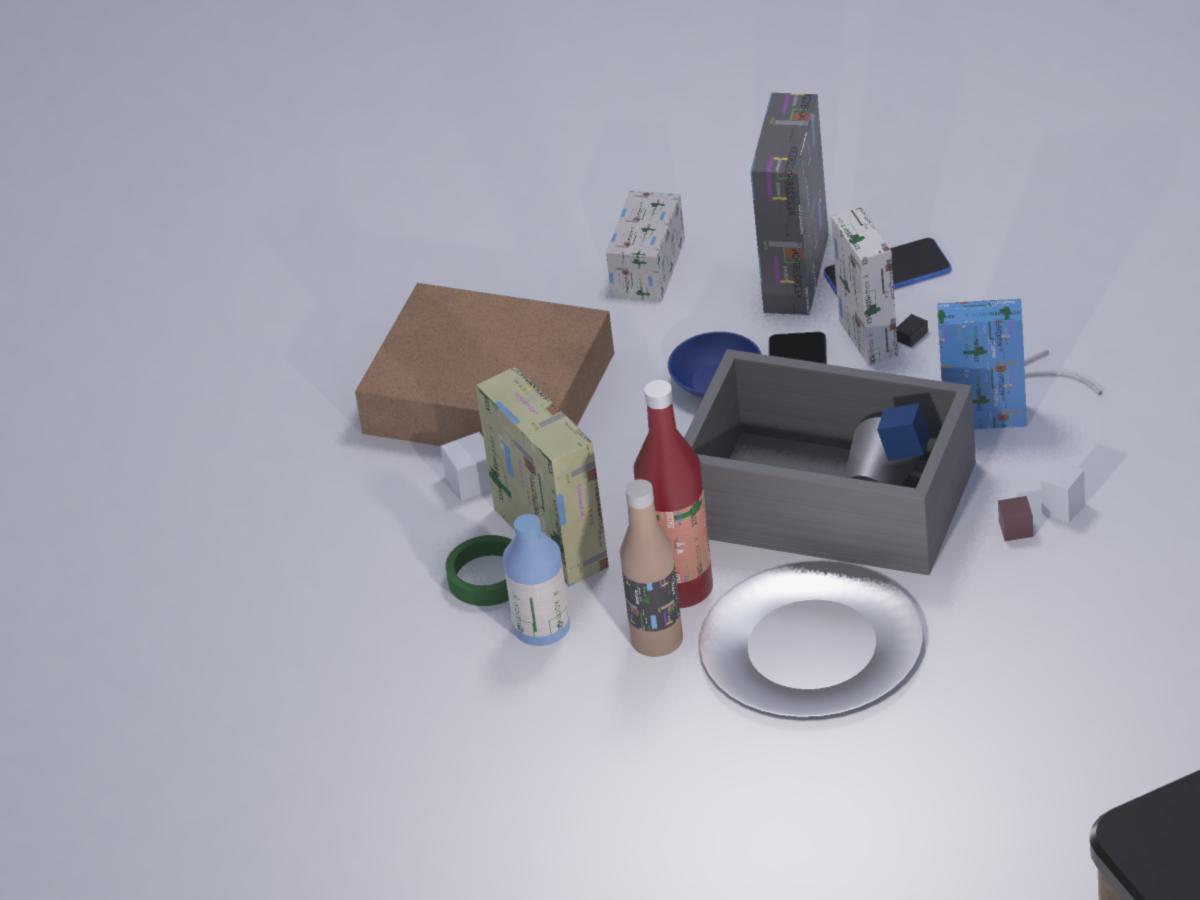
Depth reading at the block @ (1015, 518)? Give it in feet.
About 16.6 feet
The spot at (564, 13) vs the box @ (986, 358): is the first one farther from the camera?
Yep
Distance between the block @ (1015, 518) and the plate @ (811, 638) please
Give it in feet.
About 0.9 feet
